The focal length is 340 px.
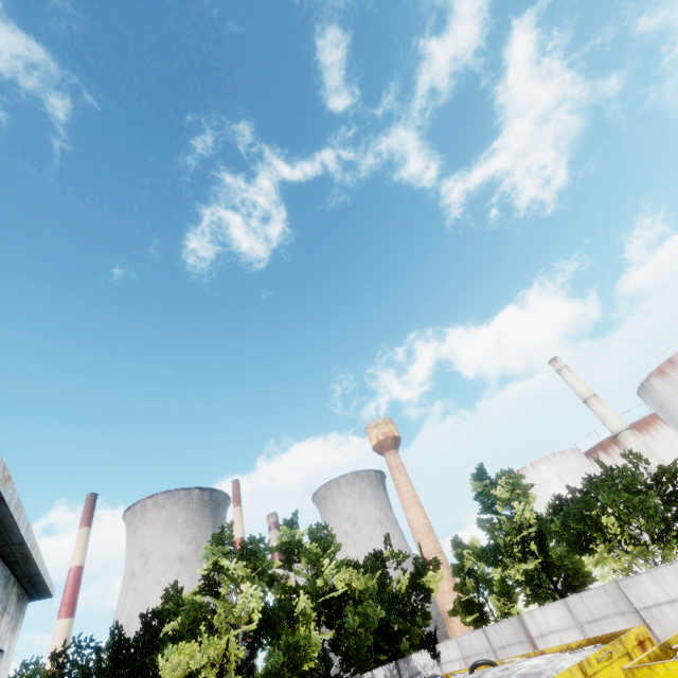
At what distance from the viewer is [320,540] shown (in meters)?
20.2

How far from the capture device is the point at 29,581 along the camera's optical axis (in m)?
13.2

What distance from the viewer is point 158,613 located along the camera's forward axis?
21.8 m

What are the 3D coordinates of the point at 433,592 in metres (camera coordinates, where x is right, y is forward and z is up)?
(6.03, 21.55, -16.13)

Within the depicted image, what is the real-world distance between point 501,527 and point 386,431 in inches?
2278

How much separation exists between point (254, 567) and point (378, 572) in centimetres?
1133

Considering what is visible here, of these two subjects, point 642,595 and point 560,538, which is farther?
point 560,538

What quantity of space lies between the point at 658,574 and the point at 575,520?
149 inches

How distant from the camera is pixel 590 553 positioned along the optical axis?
1711 centimetres

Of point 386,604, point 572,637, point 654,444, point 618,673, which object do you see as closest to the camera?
point 618,673

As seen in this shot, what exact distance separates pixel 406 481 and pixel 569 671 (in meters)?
66.7

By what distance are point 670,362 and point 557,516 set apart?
2959 cm

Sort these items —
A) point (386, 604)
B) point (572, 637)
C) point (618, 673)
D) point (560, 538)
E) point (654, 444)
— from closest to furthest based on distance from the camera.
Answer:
point (618, 673) < point (572, 637) < point (560, 538) < point (386, 604) < point (654, 444)

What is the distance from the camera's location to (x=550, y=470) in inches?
1845

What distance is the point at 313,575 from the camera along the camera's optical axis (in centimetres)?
1895

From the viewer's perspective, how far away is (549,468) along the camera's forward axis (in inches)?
1853

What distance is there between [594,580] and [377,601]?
12.3 m

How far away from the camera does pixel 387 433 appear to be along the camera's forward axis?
7738 centimetres

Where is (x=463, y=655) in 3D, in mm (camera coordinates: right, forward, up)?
(7235, 19703, -18379)

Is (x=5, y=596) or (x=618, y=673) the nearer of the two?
(x=618, y=673)

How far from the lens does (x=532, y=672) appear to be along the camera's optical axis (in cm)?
1062

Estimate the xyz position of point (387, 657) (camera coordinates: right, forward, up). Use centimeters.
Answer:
(298, 2097, -1969)

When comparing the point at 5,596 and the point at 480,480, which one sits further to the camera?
the point at 480,480
